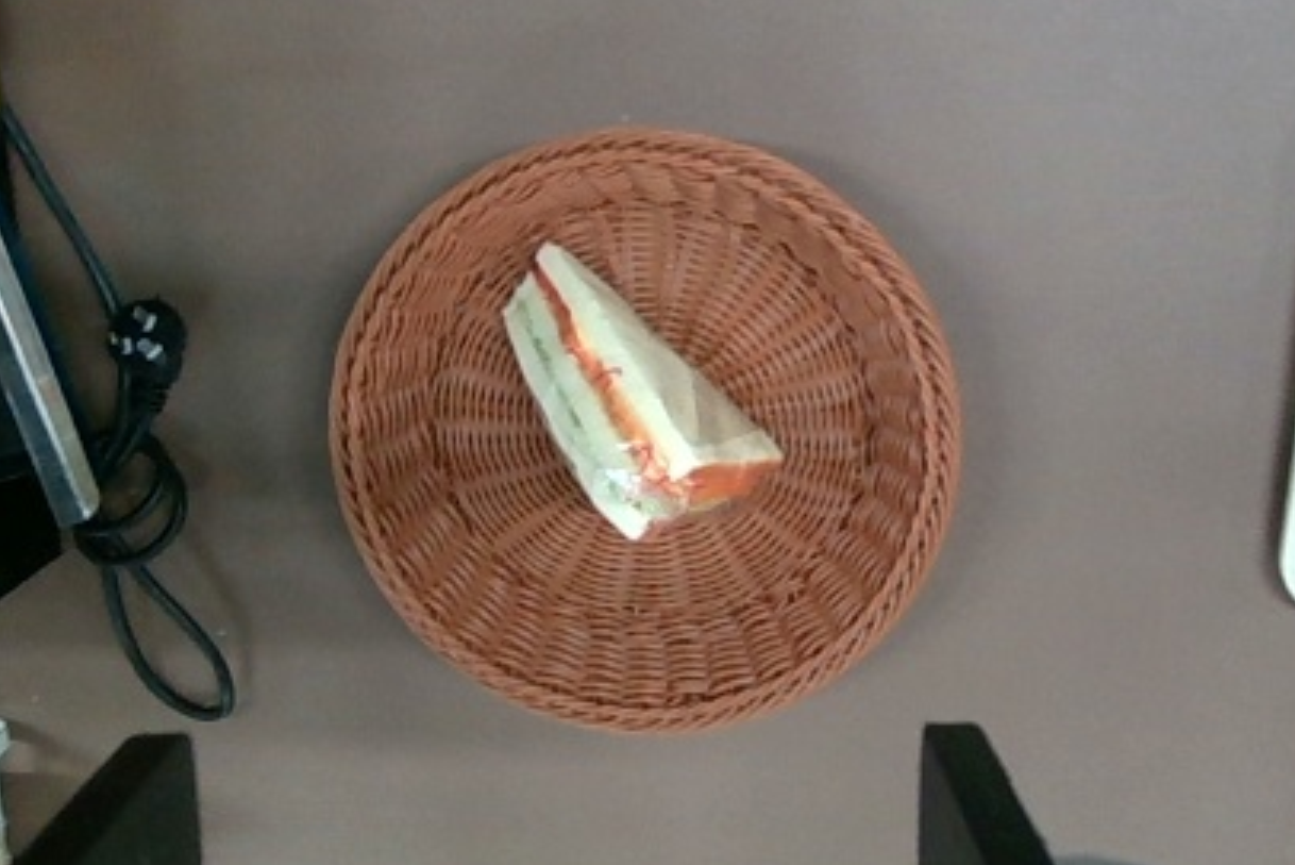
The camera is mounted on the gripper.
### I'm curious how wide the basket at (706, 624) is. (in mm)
291 mm

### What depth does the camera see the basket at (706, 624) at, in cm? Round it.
64 cm

